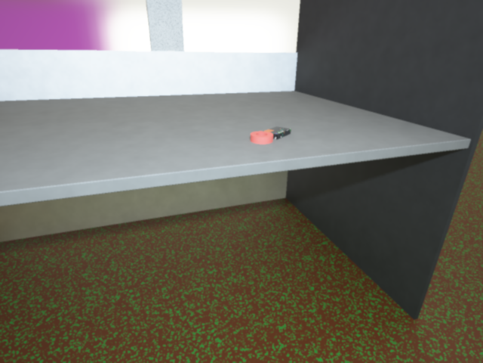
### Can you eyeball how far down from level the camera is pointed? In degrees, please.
24

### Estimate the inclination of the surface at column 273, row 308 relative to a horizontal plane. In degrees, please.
0

